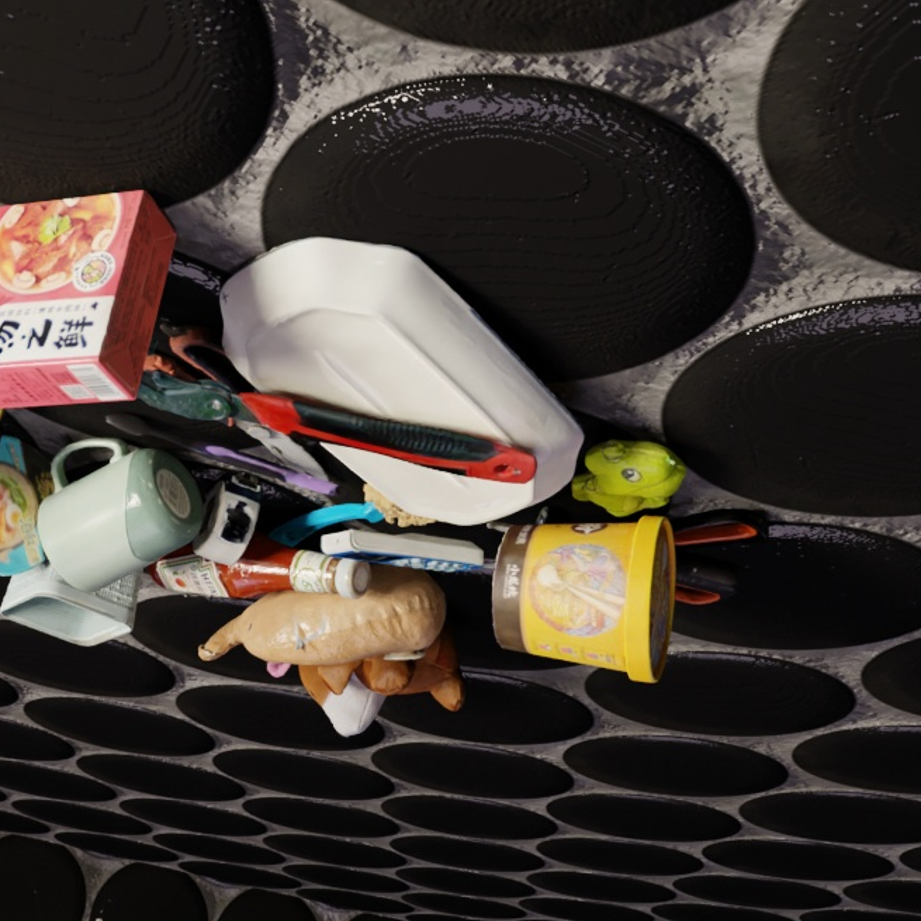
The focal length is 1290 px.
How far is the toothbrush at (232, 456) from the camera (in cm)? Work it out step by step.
Edge pixels: (106, 418), (357, 499)
Physical size parallel to the image plane ≈ 19.6 cm
Size in pixels = √((357 - 106)² + (499 - 418)²) = 264 px
Distance from the camera = focal length · physical size / size in pixels = 1290 · 19.6 / 264 = 95.8 cm
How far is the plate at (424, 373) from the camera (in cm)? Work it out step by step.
Edge pixels: (269, 249), (528, 508)
Physical size parallel to the image plane ≈ 23.1 cm
Size in pixels = √((528 - 269)² + (508 - 249)²) = 366 px
Distance from the camera = focal length · physical size / size in pixels = 1290 · 23.1 / 366 = 81.4 cm
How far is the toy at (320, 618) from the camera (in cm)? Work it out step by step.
Edge pixels: (199, 648), (445, 601)
Physical size parallel to the image plane ≈ 21.5 cm
Size in pixels = √((445 - 199)² + (648 - 601)²) = 250 px
Distance from the camera = focal length · physical size / size in pixels = 1290 · 21.5 / 250 = 110.9 cm
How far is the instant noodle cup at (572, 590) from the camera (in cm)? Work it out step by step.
Edge pixels: (490, 597), (674, 597)
Physical size parallel to the image plane ≈ 13.3 cm
Size in pixels = 674 - 490 = 184 px
Distance from the camera = focal length · physical size / size in pixels = 1290 · 13.3 / 184 = 93.2 cm
